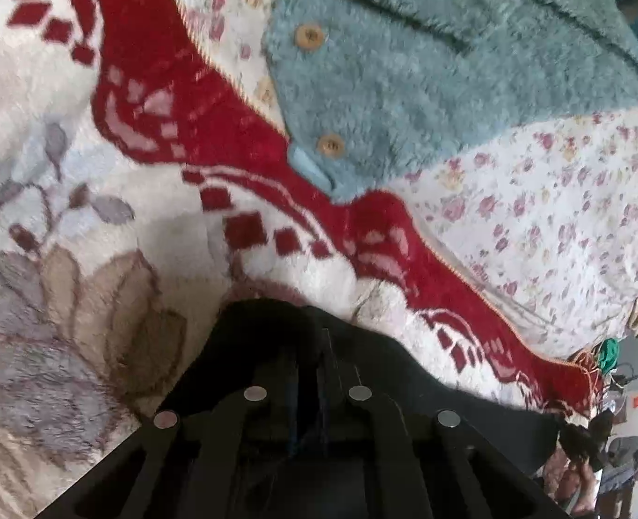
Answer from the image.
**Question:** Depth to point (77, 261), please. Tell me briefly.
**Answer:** I'd say 116 millimetres.

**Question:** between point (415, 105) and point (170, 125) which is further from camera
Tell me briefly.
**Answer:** The more distant is point (415, 105).

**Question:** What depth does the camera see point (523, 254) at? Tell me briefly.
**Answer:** About 354 millimetres.

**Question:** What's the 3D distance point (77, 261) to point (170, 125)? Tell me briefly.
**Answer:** Straight line: 136 millimetres.

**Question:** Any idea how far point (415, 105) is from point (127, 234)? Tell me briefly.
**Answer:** approx 261 millimetres

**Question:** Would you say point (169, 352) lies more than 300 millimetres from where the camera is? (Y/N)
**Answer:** N

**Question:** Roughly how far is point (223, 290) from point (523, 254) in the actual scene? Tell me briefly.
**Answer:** 412 millimetres or so.

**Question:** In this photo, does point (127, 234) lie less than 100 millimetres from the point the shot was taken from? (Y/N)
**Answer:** N

